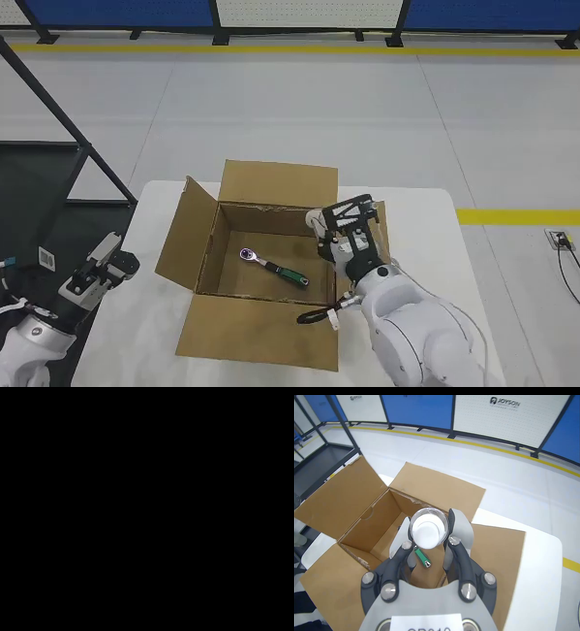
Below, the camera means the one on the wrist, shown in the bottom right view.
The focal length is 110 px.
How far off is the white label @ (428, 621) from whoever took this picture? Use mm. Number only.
48
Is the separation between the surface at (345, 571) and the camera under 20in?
Yes.
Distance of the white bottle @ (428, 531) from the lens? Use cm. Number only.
8.5
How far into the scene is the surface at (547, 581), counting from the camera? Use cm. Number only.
34.3
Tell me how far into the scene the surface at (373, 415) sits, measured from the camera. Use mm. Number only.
2213
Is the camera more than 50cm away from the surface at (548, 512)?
Yes.
